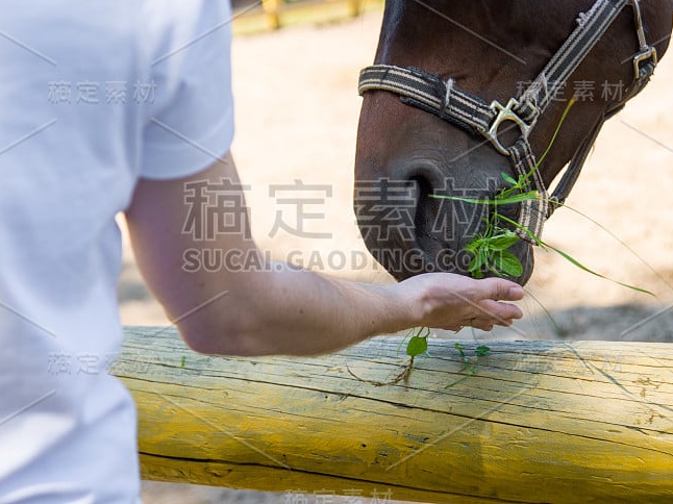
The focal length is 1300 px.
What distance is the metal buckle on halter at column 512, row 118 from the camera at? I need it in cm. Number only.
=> 137.0
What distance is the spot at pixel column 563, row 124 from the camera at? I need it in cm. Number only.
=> 143.5
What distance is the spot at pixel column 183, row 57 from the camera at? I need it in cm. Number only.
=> 80.7
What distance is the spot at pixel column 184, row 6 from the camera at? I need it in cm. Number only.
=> 80.4
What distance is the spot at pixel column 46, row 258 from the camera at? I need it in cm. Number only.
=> 82.0
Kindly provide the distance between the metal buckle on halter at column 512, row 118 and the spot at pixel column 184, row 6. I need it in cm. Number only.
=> 63.1
